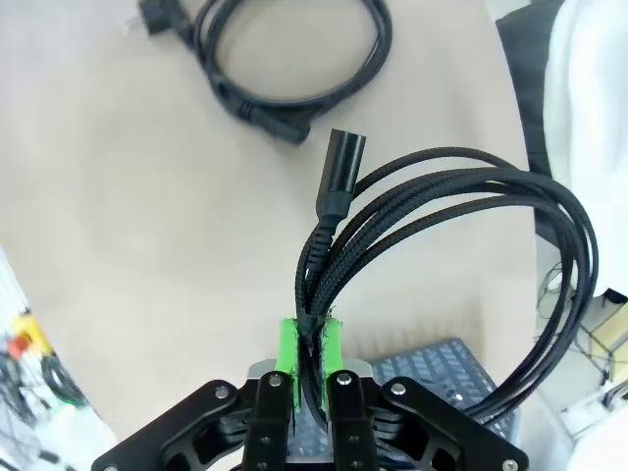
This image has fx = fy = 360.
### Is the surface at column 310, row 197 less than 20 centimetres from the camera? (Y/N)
N.

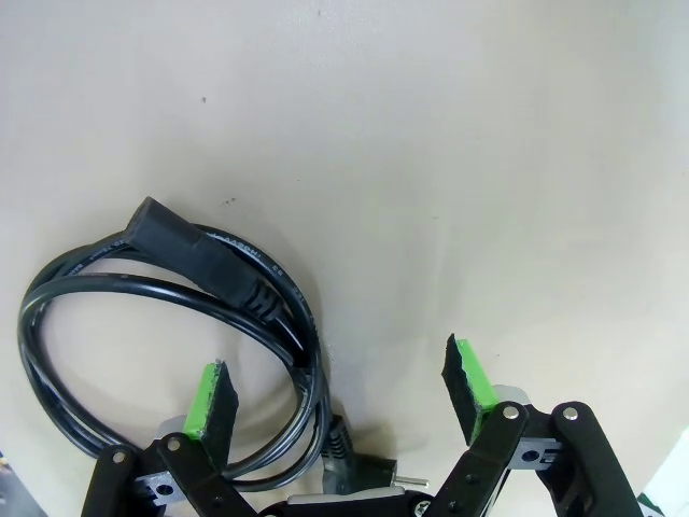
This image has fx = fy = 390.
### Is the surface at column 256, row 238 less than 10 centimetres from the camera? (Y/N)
N.

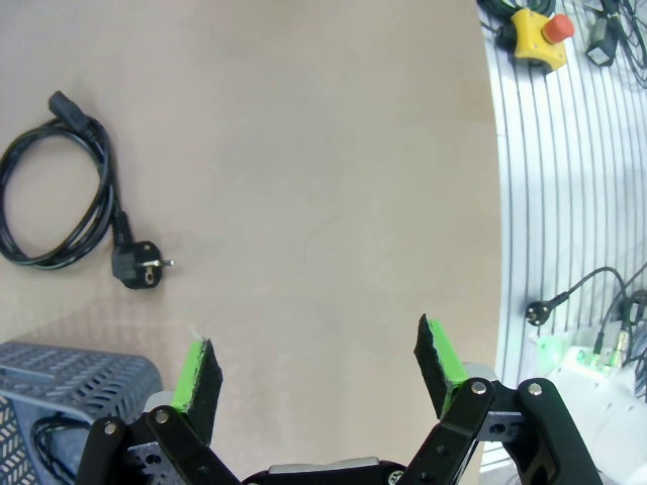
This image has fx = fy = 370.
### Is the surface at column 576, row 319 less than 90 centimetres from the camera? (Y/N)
Y.

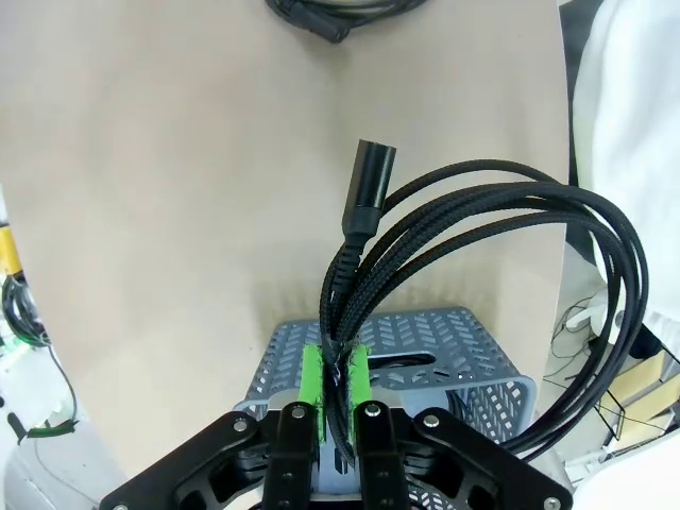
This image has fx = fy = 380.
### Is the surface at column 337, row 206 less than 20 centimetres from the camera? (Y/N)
N.

